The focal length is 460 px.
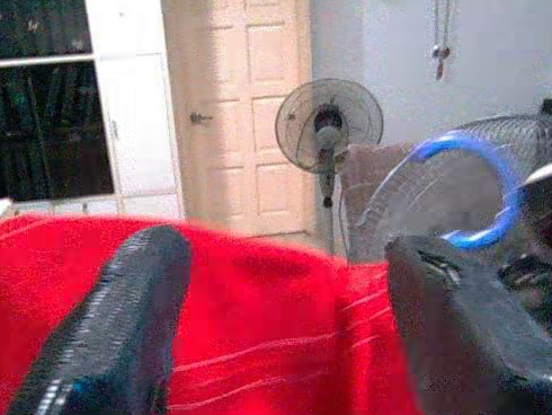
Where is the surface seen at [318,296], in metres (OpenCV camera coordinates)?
(0.015, 0.033, 0.172)

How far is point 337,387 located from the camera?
0.547 ft

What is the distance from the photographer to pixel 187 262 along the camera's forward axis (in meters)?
0.099

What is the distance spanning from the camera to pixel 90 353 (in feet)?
0.190

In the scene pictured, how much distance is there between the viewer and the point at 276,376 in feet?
0.550

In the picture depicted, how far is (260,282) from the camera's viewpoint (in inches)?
6.81

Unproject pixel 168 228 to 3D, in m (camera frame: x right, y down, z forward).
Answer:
(-0.023, 0.005, 0.095)

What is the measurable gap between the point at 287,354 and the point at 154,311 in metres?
0.108

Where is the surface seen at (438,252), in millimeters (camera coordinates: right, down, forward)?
(29, 8, 85)

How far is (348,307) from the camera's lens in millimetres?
170

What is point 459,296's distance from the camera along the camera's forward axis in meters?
0.072

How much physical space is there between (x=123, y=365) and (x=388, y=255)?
64 mm

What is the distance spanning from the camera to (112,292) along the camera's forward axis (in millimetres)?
69

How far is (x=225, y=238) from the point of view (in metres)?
0.172
